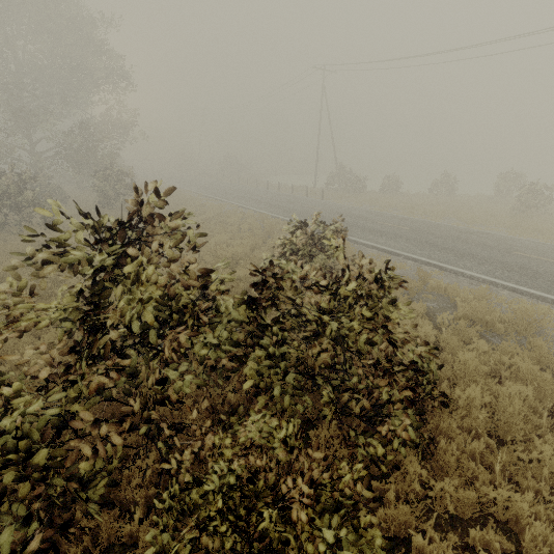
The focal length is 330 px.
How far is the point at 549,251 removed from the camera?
13.3m

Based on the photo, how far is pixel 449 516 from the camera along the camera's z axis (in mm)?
3992

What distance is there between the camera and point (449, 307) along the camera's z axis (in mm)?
9070

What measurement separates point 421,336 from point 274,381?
4861 millimetres

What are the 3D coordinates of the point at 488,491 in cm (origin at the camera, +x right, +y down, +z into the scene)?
(258, 261, 388)

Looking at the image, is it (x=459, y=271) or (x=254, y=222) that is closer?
(x=459, y=271)

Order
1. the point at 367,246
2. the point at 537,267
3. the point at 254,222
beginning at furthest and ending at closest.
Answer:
the point at 254,222
the point at 367,246
the point at 537,267

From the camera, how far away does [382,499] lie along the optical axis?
4.22m

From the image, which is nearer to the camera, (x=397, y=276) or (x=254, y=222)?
(x=397, y=276)

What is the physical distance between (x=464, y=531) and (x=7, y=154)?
32.9 m

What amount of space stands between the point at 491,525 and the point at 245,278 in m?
8.97

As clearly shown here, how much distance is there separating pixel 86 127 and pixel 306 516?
29787mm

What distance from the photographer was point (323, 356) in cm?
371

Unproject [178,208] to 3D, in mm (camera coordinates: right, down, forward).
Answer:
(-6570, -4681, 22925)

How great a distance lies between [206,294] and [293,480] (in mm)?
3696

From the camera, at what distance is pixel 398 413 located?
386cm

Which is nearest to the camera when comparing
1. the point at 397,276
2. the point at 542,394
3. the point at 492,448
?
the point at 397,276

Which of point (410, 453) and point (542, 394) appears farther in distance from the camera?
point (542, 394)

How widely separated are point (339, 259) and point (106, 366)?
3.00 meters

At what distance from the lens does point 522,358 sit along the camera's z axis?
6.25 metres

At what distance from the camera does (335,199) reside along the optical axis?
29.4 metres

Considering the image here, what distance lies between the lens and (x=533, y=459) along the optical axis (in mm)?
4474
